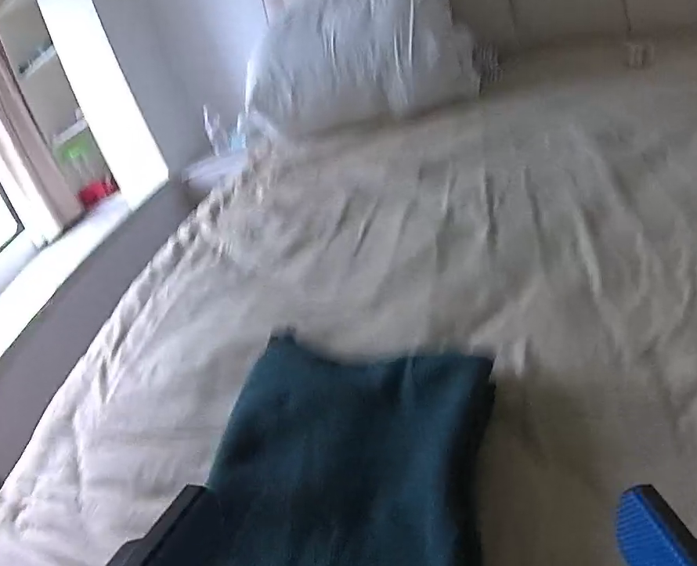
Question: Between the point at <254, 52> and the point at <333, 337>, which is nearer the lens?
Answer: The point at <333, 337>.

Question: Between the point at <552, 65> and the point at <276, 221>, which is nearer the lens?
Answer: The point at <276, 221>.

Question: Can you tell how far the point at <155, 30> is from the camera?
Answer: 2.00 m.

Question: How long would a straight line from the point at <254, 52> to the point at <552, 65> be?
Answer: 0.93 m.

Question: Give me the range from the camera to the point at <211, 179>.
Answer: 2.04 m.

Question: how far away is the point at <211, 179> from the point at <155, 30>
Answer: 0.88 m.

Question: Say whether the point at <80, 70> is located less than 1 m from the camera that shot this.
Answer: No.

